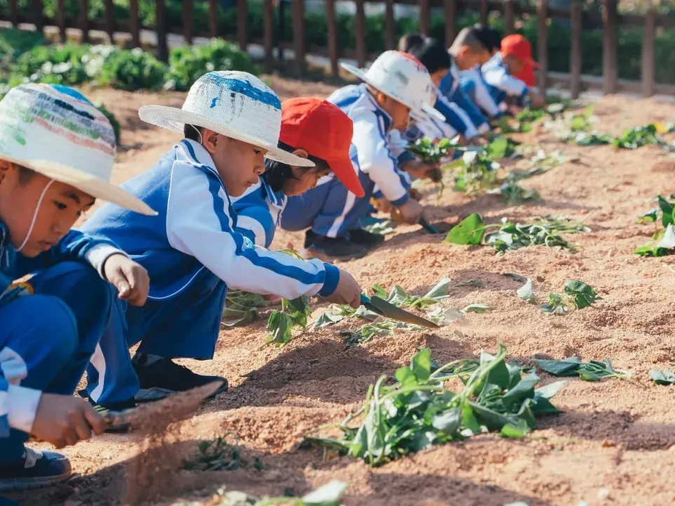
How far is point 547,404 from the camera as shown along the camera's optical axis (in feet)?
8.29

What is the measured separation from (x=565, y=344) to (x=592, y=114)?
22.3ft

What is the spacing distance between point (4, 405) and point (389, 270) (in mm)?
2585

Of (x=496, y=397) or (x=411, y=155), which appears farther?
(x=411, y=155)

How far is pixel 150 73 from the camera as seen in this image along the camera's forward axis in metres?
10.6

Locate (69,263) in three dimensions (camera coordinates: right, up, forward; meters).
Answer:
(-0.70, -0.03, 2.45)

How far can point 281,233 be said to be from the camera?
18.8ft

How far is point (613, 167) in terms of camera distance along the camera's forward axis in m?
6.34

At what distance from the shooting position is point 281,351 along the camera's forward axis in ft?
11.3

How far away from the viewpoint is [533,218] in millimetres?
5102

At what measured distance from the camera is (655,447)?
240 cm

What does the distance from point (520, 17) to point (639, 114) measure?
3522 mm

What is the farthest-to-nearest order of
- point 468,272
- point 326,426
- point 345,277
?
point 468,272 > point 345,277 > point 326,426

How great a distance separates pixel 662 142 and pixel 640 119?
2083 millimetres

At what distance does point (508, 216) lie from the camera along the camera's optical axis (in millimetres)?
5234

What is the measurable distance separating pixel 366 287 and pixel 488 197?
197 cm

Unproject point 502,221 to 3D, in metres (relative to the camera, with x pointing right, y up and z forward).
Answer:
(0.87, 0.17, 4.98)

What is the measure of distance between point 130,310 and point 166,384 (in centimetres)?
30

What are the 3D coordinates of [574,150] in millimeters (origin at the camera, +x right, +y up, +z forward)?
(1802, 784, 7179)

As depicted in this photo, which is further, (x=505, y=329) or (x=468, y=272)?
(x=468, y=272)

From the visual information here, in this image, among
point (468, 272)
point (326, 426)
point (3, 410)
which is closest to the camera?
point (3, 410)

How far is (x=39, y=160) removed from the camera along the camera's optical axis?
83.5 inches

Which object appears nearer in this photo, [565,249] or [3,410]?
[3,410]
